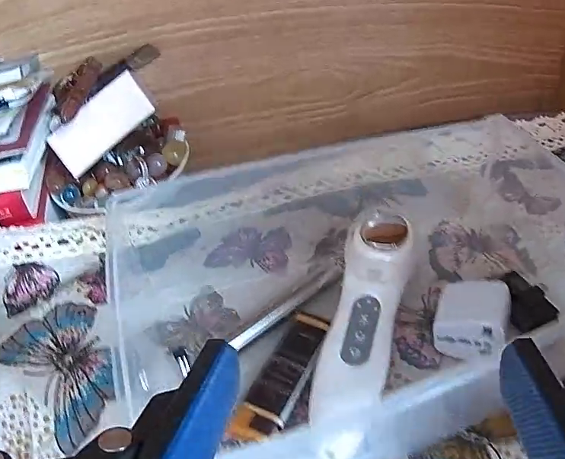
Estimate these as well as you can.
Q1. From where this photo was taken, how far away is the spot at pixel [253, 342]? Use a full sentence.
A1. The distance between the lens and the spot at pixel [253, 342] is 9.7 inches.

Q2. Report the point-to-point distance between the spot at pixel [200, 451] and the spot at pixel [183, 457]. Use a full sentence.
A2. The segment joining the spot at pixel [200, 451] and the spot at pixel [183, 457] has a length of 0.3 inches.

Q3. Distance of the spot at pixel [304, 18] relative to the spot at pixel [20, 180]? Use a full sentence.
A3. As the crow flies, the spot at pixel [20, 180] to the spot at pixel [304, 18] is 9.6 inches.

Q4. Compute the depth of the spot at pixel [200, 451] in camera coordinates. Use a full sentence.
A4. The range from the camera to the spot at pixel [200, 451] is 3.5 inches.

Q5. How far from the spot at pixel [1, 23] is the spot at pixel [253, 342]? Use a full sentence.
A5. Measured in 3D, the distance from the spot at pixel [253, 342] to the spot at pixel [1, 23] is 11.7 inches.

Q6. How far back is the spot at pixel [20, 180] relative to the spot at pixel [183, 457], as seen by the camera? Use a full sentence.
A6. The spot at pixel [20, 180] sits deeper in the scene than the spot at pixel [183, 457], by 7.0 inches.

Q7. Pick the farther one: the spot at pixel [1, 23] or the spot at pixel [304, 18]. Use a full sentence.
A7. Depth comparison of the spot at pixel [1, 23] and the spot at pixel [304, 18]: the farther is the spot at pixel [304, 18].

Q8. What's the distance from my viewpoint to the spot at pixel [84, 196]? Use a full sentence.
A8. From the lens, the spot at pixel [84, 196] is about 11.7 inches away.

